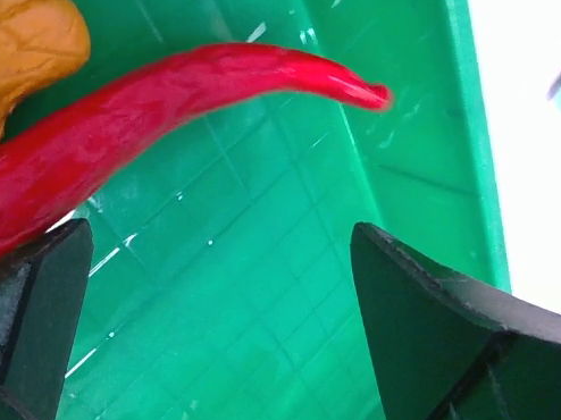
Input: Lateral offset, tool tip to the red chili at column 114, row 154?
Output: 27mm to the left.
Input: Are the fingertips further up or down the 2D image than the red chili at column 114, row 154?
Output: Down.
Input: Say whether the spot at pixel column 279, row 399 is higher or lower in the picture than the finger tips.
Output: Lower.
